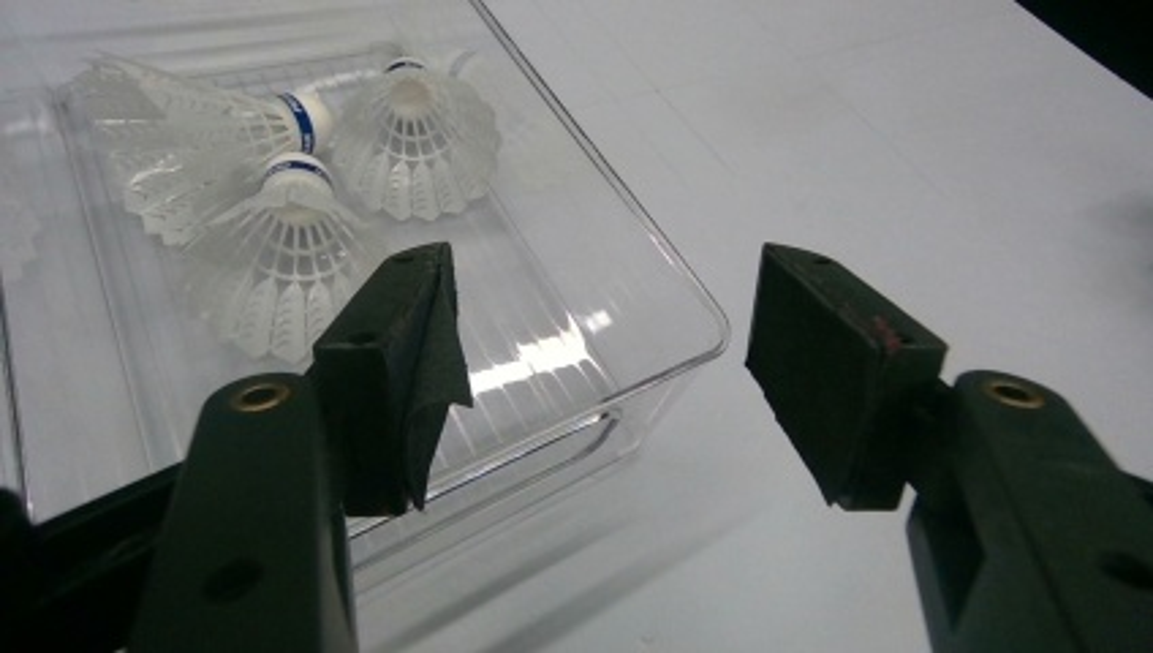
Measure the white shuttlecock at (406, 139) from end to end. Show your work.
Real span ≈ 6.4 cm
Opposite edges: (345, 114), (491, 173)
Apparent span = √((491 - 345)² + (173 - 114)²) = 157 px
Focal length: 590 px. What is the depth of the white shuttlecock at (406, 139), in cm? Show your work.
Distance from the camera = focal length × real span / apparent span = 590 × 6.4 / 157 = 24.1 cm
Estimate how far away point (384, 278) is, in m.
0.095
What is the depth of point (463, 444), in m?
0.202
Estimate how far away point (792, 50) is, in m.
0.394
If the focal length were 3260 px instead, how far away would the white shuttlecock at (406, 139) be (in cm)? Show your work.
Distance from the camera = focal length × real span / apparent span = 3260 × 6.4 / 157 = 132.9 cm
